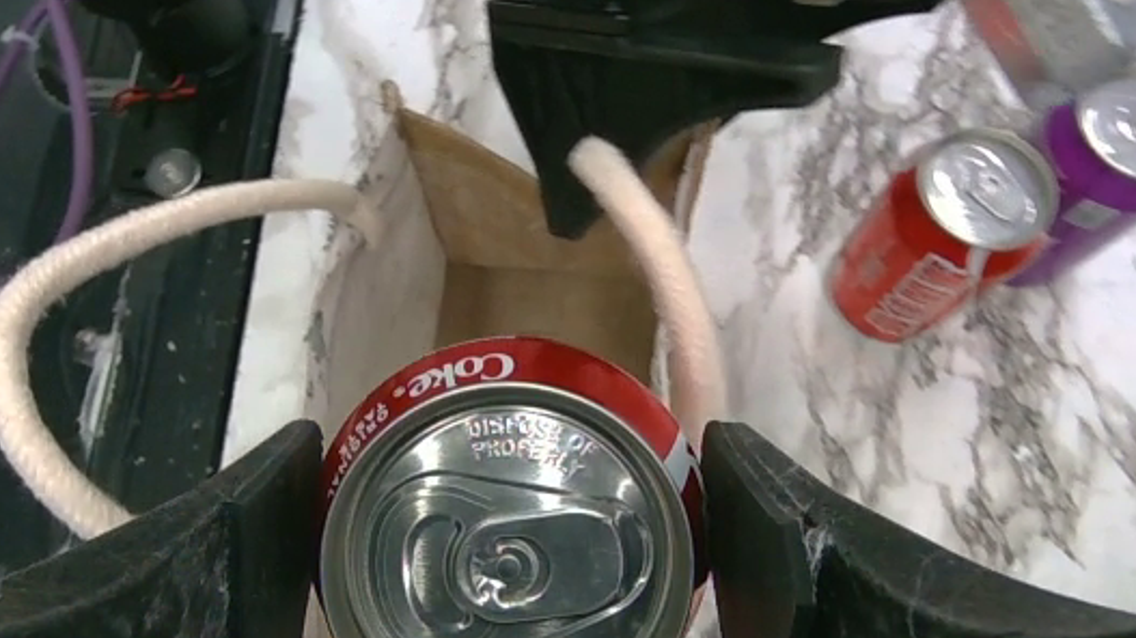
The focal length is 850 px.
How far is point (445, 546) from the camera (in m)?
0.12
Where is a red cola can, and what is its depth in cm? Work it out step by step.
Pixel: (511, 572)
Edge pixels: (322, 544), (701, 544)
Size in pixels = 701 - 322 = 379 px
Real size ≈ 5.4 cm
Distance from the camera = focal length · real size / size in pixels = 850 · 5.4 / 379 = 12.1 cm
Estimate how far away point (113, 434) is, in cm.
42.6
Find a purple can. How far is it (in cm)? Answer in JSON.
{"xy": [1128, 145], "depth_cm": 34.0}
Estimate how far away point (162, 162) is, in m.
0.47
